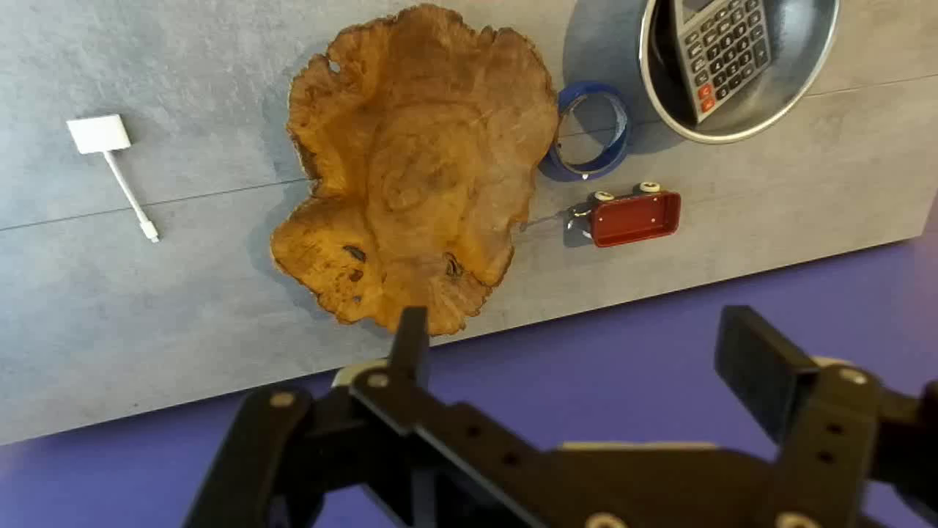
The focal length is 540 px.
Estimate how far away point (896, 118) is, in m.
0.660
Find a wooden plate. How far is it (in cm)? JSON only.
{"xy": [425, 161], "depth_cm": 52.2}
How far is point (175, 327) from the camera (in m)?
0.545
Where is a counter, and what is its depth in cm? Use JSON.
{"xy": [184, 308], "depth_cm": 53.8}
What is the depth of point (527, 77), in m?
0.479
